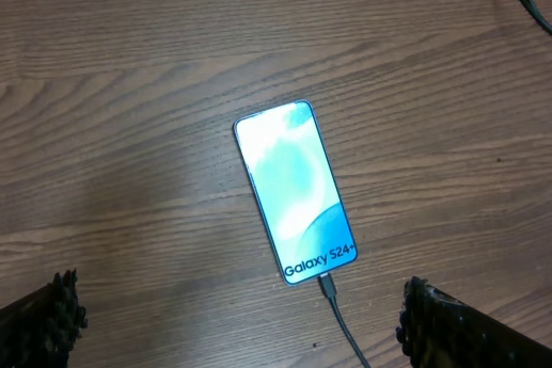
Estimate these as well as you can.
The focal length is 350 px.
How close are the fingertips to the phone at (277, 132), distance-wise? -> 9.2 in
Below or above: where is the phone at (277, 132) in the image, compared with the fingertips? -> above
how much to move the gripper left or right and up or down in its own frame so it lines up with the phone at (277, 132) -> right: 1.2 in, then down: 1.2 in
